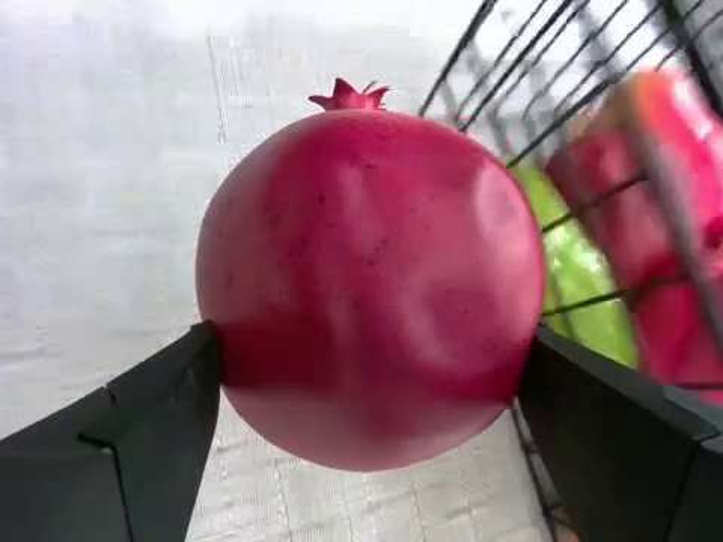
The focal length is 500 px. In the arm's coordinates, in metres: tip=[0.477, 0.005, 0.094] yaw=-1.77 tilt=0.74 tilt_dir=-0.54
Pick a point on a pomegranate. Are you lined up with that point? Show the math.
Pomegranate: at (368, 294)
Spot straight below the gripper: (382, 353)
Gap right in the image ≈ -0.014 m
Gap up in the image ≈ 0.004 m
Image right, in the arm's axes = (cos(yaw), sin(yaw)) = (cos(-1.77), sin(-1.77)) = (-0.198, -0.980)
Image up, in the arm's axes = (-sin(yaw), cos(yaw)) = (0.980, -0.198)
Move = gap right × image right + gap up × image up = -0.014 × (-0.198, -0.980) + 0.004 × (0.980, -0.198) = (0.007, 0.013) m
Target = tip + move = (0.477, 0.005) + (0.007, 0.013) = (0.484, 0.018) m
Distance to move = √(0.007² + 0.013²) = 0.015 m
Lined up (within 0.02 m)? 0.015 < 0.02, so yes
